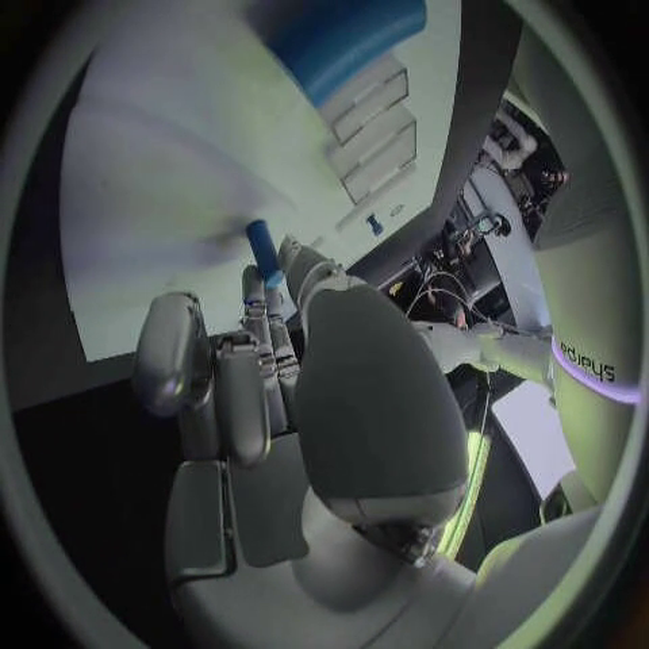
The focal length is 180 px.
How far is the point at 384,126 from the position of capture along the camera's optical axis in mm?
89

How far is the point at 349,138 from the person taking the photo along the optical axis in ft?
0.29

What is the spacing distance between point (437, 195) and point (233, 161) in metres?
0.34

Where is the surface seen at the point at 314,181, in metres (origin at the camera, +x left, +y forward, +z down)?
(0.005, 0.120, -0.084)

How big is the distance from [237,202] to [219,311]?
0.14 m

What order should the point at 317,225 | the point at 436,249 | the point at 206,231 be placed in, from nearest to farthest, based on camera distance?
the point at 206,231
the point at 317,225
the point at 436,249

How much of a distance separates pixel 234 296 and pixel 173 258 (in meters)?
0.10

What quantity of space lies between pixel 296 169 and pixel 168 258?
0.10m

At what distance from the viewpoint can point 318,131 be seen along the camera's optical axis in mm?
86

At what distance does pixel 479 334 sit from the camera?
0.42 metres

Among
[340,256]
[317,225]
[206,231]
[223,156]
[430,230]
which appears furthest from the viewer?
[430,230]

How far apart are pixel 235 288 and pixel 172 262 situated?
86 mm

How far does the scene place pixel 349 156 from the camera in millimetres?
101

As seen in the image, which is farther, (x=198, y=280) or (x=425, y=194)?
(x=425, y=194)

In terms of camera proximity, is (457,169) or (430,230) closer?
(457,169)

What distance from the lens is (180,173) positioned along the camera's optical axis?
6.0 cm

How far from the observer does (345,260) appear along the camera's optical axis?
295 millimetres

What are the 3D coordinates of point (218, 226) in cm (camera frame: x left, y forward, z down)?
(6.7, 10.2, -5.0)

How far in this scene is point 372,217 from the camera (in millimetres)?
203

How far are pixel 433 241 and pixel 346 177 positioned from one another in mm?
643

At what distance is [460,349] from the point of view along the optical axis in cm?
40.0

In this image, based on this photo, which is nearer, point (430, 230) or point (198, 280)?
point (198, 280)

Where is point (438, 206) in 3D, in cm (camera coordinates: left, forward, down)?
(-25.4, 31.3, -20.0)
